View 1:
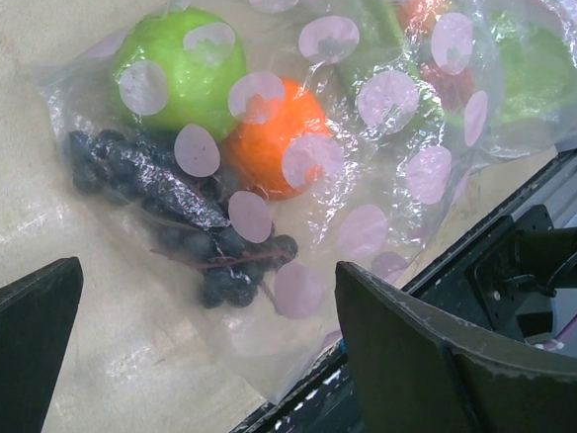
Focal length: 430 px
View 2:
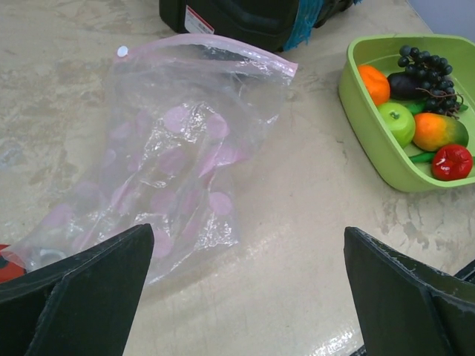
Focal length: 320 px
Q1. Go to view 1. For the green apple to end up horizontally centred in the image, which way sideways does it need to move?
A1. Right

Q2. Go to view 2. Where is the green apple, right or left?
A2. Right

